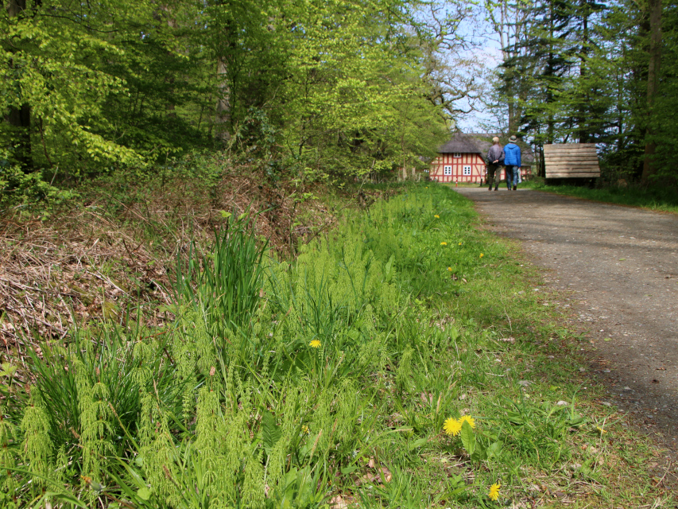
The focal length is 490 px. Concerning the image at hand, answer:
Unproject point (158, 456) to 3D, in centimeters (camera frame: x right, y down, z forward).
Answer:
(-57, 64, 154)

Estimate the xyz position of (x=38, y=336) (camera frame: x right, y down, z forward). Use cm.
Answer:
(-144, 39, 232)

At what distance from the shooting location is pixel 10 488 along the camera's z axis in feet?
5.20

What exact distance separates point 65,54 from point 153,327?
731 centimetres

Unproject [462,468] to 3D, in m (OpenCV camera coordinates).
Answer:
(0.50, 0.87, 1.98)

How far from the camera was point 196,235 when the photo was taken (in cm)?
451

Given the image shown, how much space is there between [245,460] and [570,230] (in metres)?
6.87

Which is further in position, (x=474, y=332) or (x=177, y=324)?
(x=474, y=332)

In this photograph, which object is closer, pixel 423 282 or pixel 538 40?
pixel 423 282

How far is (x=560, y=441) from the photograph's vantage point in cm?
206

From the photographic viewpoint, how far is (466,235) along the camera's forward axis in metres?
6.51

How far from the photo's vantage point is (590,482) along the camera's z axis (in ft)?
6.15

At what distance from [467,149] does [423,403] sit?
64.2 m

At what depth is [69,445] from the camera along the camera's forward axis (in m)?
1.80

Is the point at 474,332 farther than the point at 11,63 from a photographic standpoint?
No

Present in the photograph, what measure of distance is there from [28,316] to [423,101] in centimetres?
1646

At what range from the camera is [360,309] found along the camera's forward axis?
2.98 m

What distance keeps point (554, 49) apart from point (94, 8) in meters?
24.7

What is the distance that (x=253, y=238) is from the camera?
3110 mm

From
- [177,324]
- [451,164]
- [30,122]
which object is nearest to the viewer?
[177,324]

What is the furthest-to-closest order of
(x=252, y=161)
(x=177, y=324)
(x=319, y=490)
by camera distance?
1. (x=252, y=161)
2. (x=177, y=324)
3. (x=319, y=490)

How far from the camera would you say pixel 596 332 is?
10.8ft

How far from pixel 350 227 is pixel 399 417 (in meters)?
3.54
